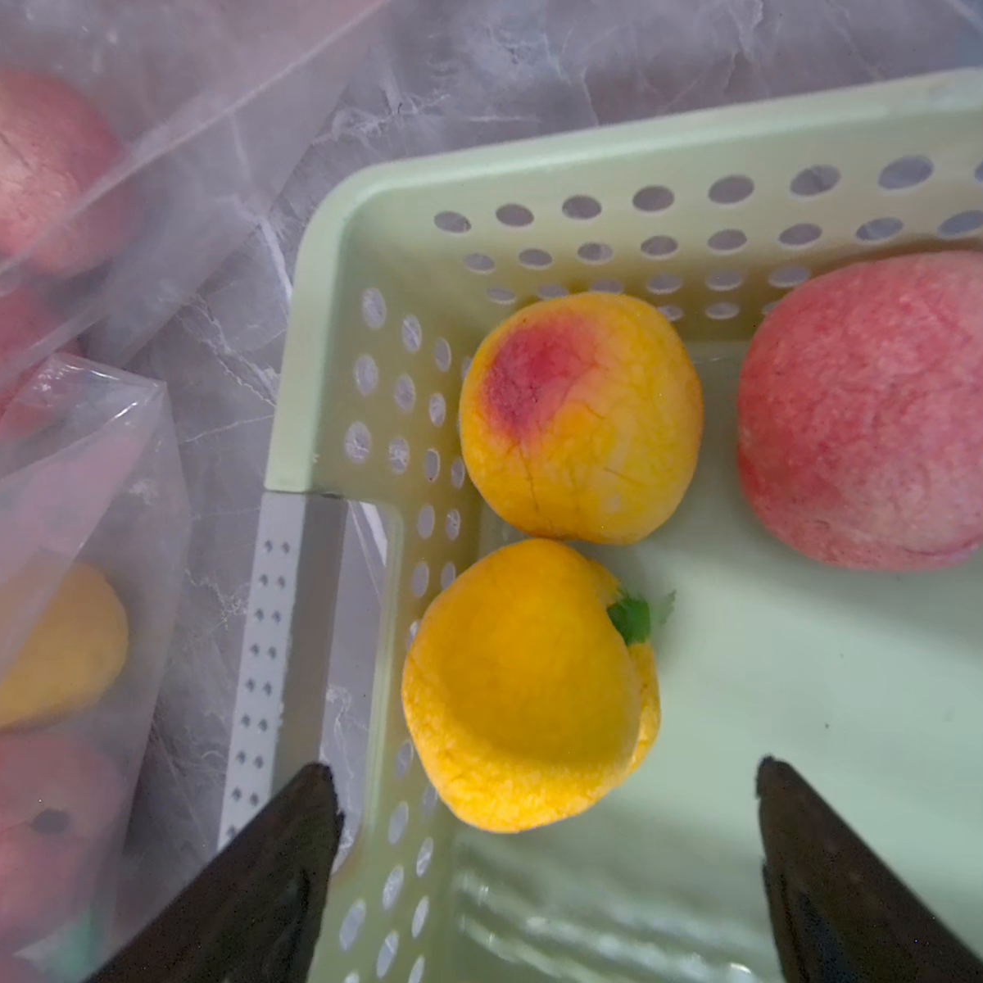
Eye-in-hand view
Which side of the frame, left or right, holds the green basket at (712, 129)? right
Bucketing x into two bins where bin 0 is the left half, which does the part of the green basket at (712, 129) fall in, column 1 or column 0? column 1
